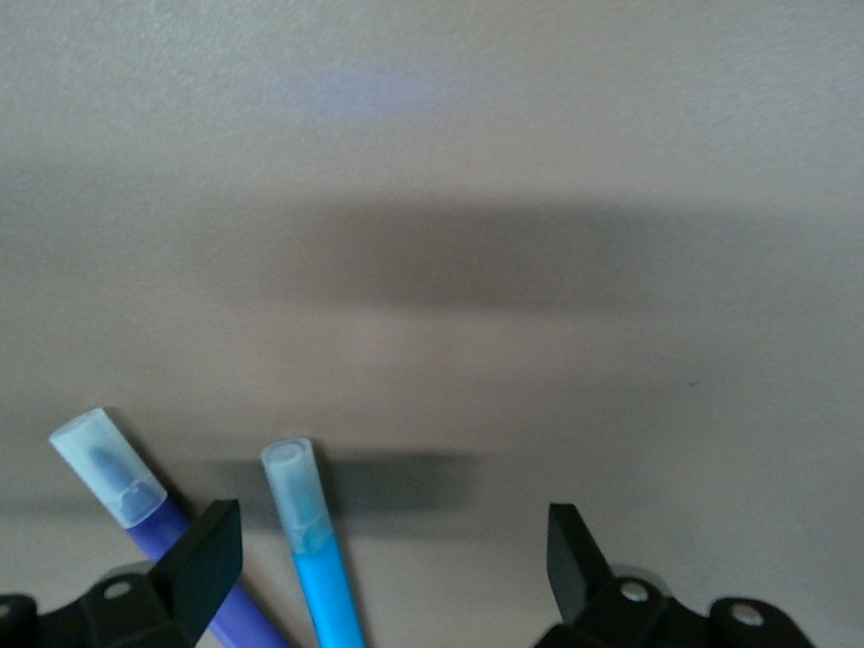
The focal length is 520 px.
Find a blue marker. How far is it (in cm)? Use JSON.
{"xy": [289, 459], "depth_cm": 16.5}
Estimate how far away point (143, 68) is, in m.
0.13
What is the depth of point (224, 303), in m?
0.15
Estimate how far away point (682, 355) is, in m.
0.17
